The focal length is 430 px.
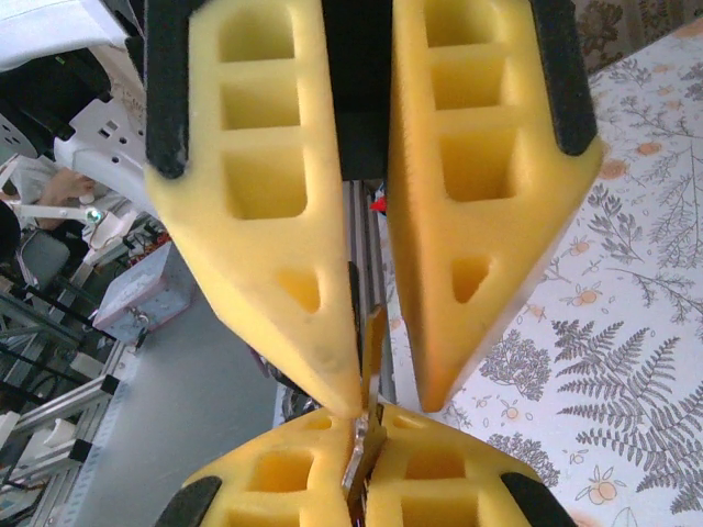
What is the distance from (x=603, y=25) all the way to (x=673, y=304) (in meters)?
0.465

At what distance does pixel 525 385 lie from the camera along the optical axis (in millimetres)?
352

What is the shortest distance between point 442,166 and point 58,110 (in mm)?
394

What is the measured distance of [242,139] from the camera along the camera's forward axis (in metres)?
0.057

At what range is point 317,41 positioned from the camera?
0.061 metres

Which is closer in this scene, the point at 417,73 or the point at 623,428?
the point at 417,73

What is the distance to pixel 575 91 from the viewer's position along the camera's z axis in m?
0.061

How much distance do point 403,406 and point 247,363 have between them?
10.34 inches

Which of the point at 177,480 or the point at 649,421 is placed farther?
the point at 177,480

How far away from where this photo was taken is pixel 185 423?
581 millimetres

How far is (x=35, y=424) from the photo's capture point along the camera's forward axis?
0.766 meters

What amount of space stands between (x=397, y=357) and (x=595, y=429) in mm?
193

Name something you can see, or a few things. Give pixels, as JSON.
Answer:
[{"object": "slim yellowish key", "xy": [374, 343]}]

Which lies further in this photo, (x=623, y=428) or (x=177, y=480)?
(x=177, y=480)

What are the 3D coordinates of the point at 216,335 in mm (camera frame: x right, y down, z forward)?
(-218, 114, 677)

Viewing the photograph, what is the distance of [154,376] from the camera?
27.96 inches

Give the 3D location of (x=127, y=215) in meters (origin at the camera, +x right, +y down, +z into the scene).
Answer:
(-0.620, -0.130, 1.165)

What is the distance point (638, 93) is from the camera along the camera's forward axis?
0.492 m
